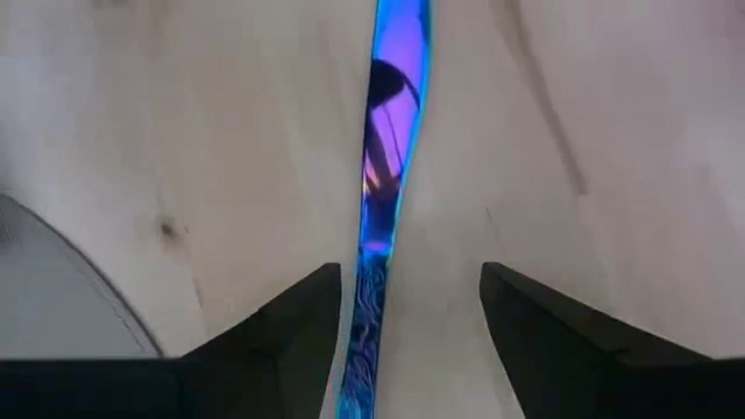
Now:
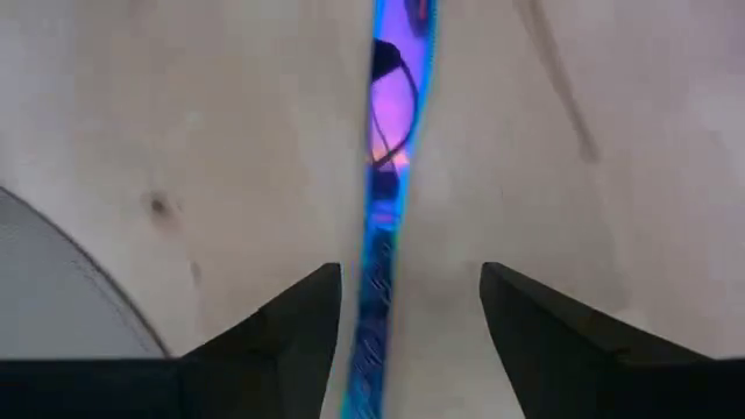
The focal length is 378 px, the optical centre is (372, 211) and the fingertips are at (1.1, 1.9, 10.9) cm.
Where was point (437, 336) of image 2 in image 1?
[428, 345]
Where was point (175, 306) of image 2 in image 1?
[175, 316]
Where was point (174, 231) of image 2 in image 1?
[181, 253]
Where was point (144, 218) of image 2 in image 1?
[154, 240]
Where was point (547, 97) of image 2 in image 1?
[535, 123]
